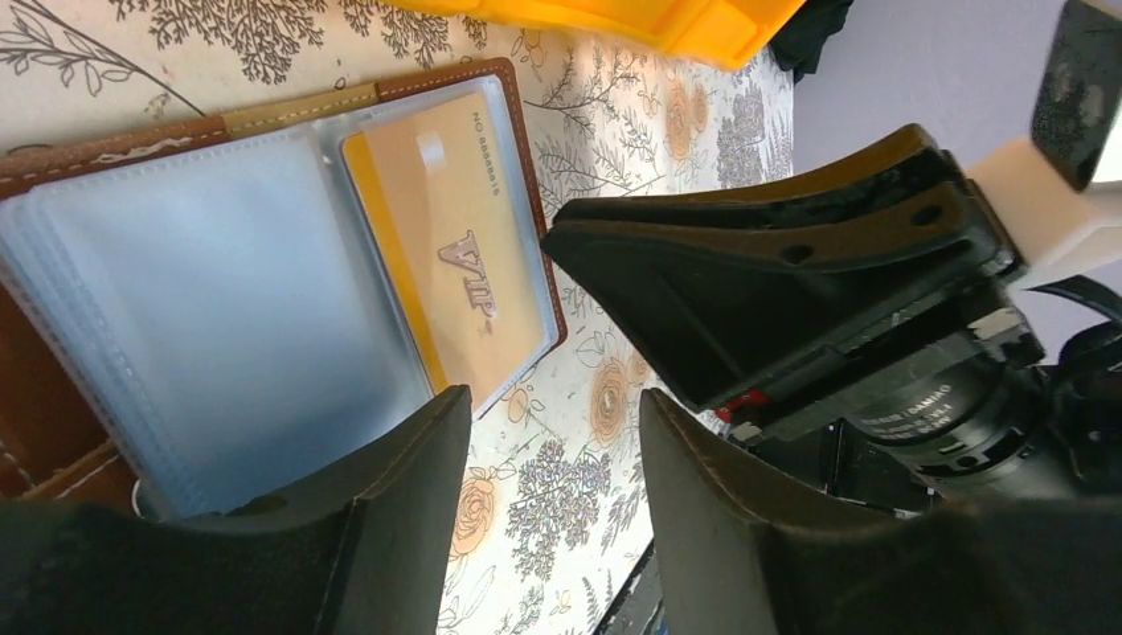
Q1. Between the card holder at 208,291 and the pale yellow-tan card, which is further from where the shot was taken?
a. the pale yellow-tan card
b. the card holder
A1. a

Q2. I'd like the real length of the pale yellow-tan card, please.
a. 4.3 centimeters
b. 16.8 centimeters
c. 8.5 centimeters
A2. c

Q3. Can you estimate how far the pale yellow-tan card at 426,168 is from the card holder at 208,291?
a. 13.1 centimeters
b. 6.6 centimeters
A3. b

